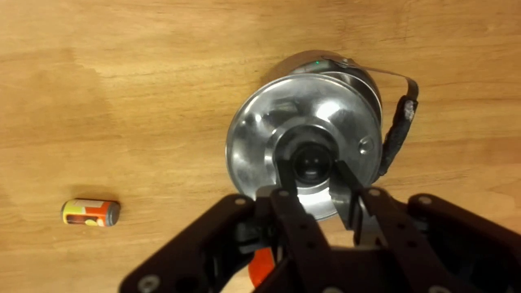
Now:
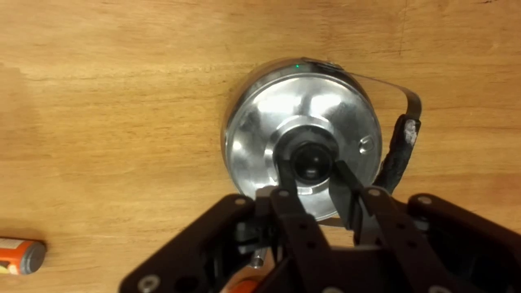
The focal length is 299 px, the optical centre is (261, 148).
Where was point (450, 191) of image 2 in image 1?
[447, 154]
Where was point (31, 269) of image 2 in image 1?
[113, 222]
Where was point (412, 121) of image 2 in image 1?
[411, 102]
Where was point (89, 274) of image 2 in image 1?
[153, 226]
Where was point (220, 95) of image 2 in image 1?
[252, 82]
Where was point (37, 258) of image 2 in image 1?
[115, 214]
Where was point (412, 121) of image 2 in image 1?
[411, 101]
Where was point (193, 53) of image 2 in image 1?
[230, 49]
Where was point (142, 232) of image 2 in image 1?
[193, 193]
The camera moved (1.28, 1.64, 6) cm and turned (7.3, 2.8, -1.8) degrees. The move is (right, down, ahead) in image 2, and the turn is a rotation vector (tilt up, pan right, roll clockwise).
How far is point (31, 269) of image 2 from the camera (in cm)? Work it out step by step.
In image 1: (113, 222)
Lens distortion: small
With the camera's turn undone = (113, 222) rotated by (-7.3, -2.8, 1.8) degrees = (85, 261)
Disparity in x = 85 − 31 = 54 px
Pixels from centre = 85 − 261 = -176 px
Depth = (focal length × move right − pixels from centre × move ahead) ÷ disparity = (299 × 1.28 − (-176) × 6) ÷ 54 = (382.72 − (-1056)) ÷ 54 = 1438.72 ÷ 54 = 26.6 cm
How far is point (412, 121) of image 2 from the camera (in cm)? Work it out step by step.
In image 1: (411, 102)
Lens distortion: small
With the camera's turn undone = (411, 102) rotated by (-7.3, -2.8, 1.8) degrees = (392, 145)
Disparity in y = 145 − 121 = 24 px
Pixels from centre = 145 − 148 = -3 px
Depth = (focal length × move down − pixels from centre × move ahead) ÷ disparity = (299 × 1.64 − (-3) × 6) ÷ 24 = (490.36 − (-18)) ÷ 24 = 508.36 ÷ 24 = 21.2 cm
